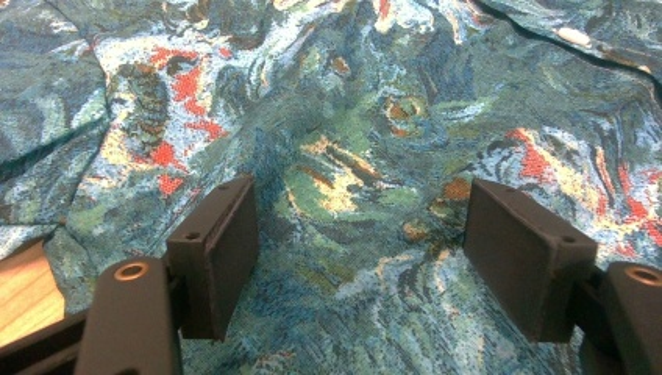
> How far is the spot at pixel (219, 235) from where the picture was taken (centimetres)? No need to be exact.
It's about 7 centimetres away.
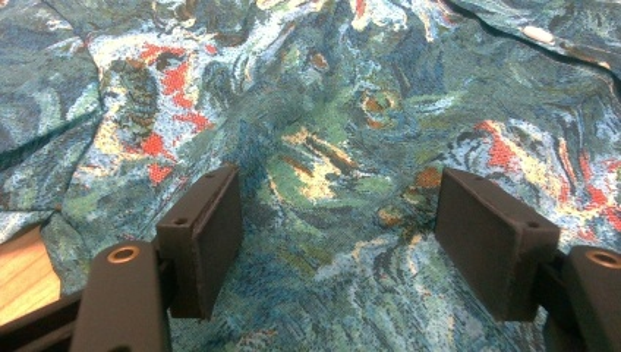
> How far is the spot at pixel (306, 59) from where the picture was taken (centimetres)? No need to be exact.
It's about 13 centimetres away.
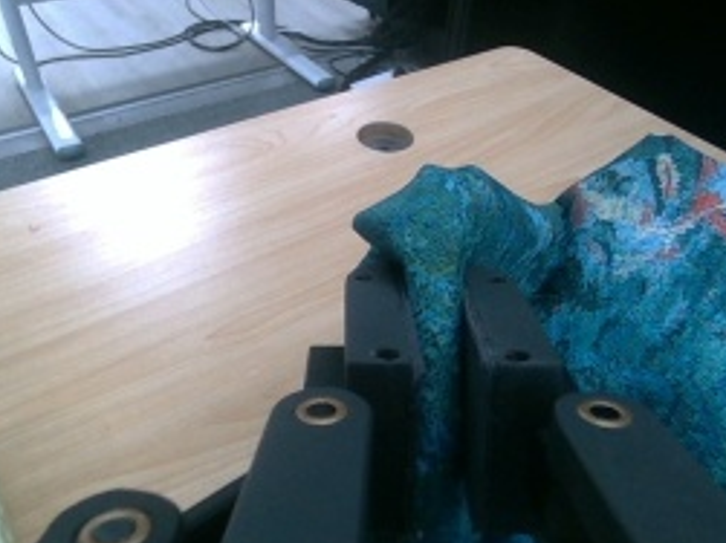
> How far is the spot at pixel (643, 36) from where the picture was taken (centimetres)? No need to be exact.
It's about 132 centimetres away.
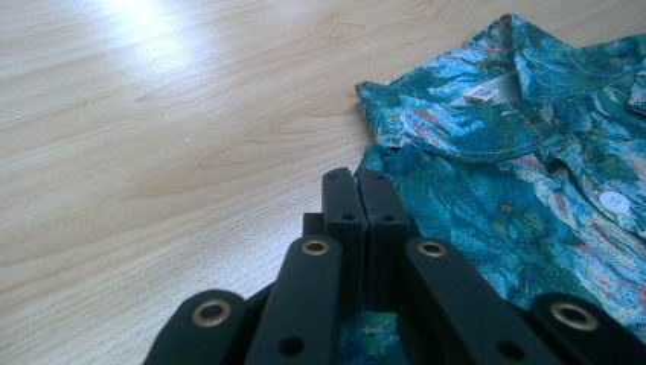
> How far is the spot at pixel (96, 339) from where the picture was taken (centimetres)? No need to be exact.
It's about 11 centimetres away.
